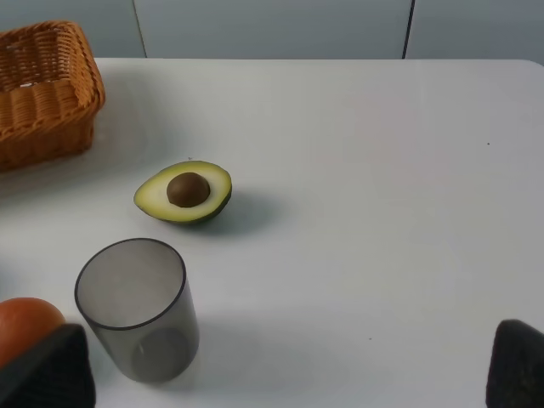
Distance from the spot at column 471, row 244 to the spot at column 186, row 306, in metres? 0.273 m
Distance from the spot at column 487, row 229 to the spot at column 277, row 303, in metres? 0.210 m
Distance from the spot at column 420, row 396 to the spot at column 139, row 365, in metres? 0.196 m
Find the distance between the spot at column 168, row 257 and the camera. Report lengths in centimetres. 33.4 cm
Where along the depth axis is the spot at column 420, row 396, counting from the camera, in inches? 14.6 in
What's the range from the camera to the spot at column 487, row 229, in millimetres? 482 mm
